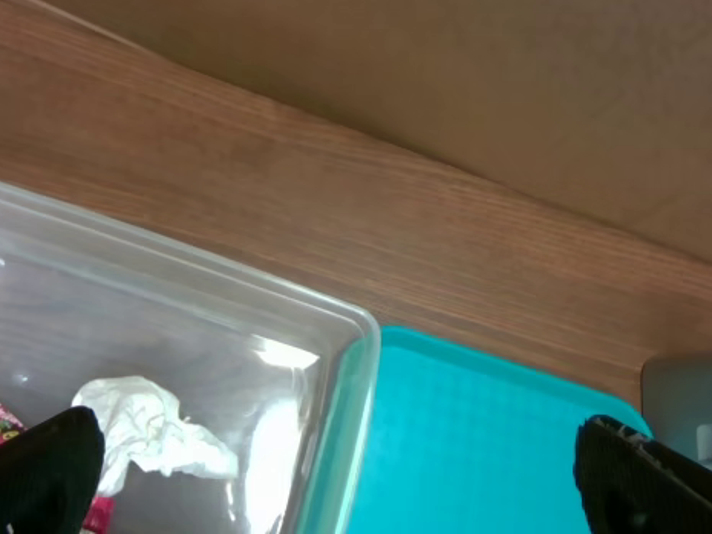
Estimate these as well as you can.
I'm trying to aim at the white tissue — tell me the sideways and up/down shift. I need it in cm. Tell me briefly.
Shift 12.0 cm to the left and 16.8 cm down.

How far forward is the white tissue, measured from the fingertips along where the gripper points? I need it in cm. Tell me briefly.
16.0 cm or so.

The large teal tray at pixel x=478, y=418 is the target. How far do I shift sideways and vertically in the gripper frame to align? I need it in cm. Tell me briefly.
Go 11.8 cm to the right and 23.8 cm down.

